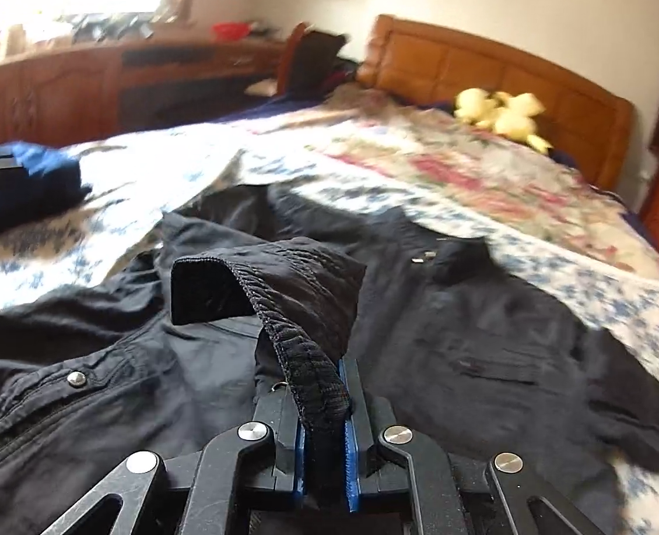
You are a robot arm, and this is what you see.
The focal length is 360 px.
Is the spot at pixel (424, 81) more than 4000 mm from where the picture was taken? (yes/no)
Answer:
no
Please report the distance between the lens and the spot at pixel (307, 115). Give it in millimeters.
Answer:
about 1129 mm
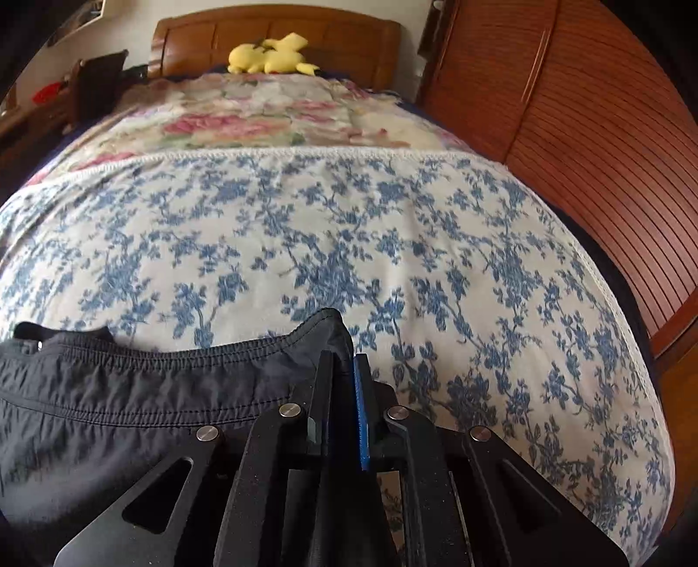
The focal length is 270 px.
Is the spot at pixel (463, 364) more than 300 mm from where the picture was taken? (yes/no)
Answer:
no
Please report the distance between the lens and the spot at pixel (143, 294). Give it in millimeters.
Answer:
about 204 mm
